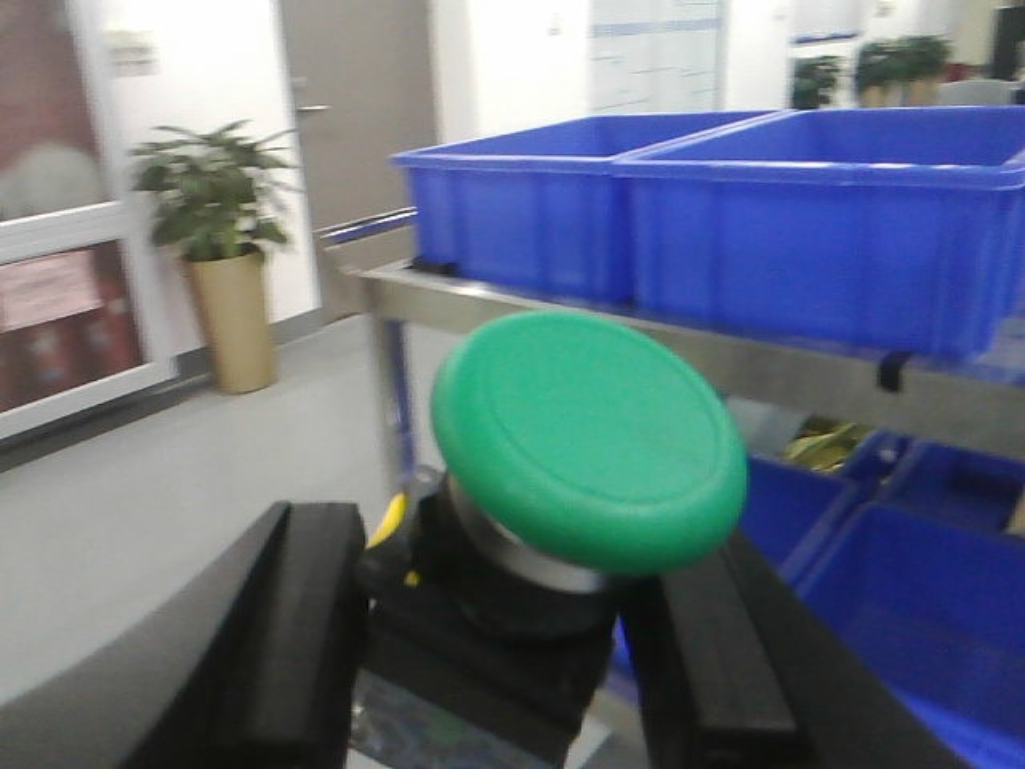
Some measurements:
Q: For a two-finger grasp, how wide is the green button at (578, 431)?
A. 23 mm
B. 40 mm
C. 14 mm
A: B
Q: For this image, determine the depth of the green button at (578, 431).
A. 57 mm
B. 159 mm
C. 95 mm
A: C
